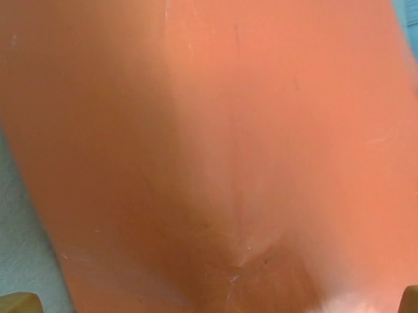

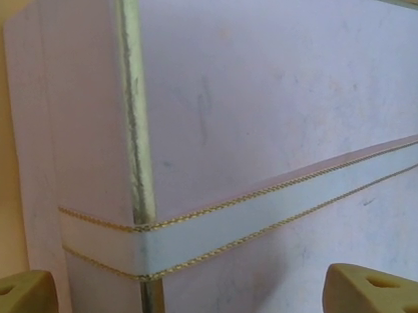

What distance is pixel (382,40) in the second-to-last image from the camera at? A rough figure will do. Close to 153 millimetres.
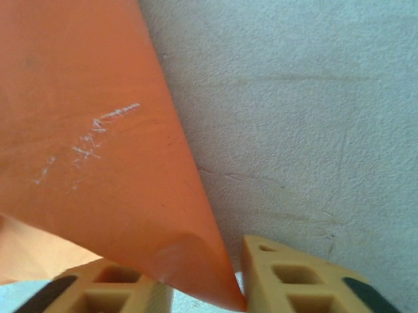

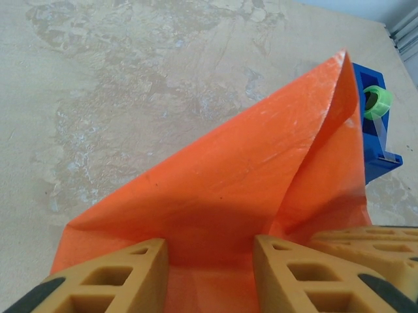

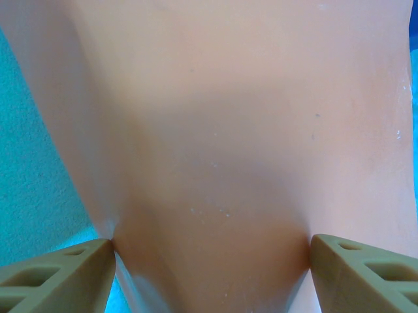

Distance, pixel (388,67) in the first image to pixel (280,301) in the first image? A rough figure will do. Looks like 109 millimetres.
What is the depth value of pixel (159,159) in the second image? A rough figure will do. The depth is 68 millimetres.
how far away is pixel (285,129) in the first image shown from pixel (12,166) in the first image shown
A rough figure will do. It's about 86 millimetres.
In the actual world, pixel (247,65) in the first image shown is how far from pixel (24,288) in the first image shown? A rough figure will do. approx 98 millimetres
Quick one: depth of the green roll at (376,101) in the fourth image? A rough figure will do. The depth is 317 millimetres.
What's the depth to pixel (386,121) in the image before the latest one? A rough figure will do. Estimated at 325 millimetres.
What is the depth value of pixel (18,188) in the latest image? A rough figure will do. Maybe 92 millimetres.
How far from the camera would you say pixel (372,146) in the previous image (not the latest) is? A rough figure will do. The camera is 299 millimetres from pixel (372,146) in the previous image (not the latest).
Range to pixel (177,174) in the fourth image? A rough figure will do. About 85 millimetres from the camera.
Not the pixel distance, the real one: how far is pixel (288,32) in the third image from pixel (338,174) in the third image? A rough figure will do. approx 44 millimetres
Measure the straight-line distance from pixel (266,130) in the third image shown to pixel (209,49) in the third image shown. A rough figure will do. Looks like 33 millimetres.
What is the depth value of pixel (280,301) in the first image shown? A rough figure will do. Maybe 101 millimetres.
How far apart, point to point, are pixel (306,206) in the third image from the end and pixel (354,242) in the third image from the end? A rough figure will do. About 17 millimetres apart.
